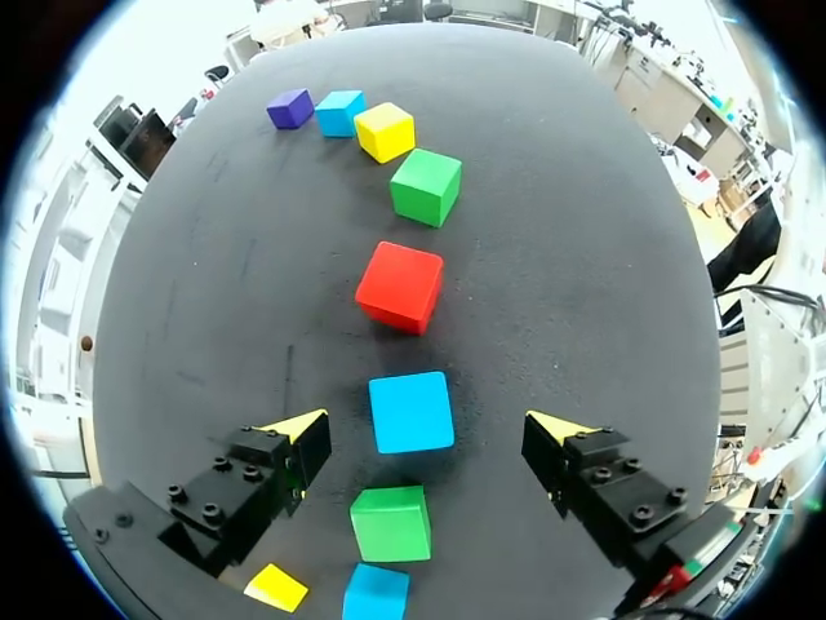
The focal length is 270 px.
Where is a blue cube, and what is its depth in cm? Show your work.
Pixel: (411, 411)
Edge pixels: (371, 419), (451, 408)
Apparent size = √((451 − 371)² + (419 − 408)²) = 81 px
Physical size ≈ 3.1 cm
Distance from the camera = focal length × physical size ÷ apparent size = 270 × 3.1 ÷ 81 = 10.3 cm
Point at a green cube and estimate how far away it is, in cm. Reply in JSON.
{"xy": [390, 523], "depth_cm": 8.9}
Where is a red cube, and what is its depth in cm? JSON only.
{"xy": [402, 286], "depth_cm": 11.4}
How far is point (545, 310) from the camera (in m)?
0.140
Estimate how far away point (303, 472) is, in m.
0.077
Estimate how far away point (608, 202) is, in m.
0.161
